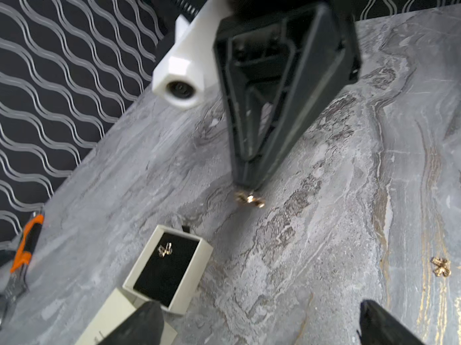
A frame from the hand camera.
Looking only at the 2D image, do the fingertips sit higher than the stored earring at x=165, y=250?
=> no
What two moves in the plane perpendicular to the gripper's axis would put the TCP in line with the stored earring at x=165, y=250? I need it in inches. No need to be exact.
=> left by 5 inches, down by 4 inches
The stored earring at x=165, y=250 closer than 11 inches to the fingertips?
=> yes
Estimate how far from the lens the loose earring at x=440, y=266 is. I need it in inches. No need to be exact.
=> about 8 inches
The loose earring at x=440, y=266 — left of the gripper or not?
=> no
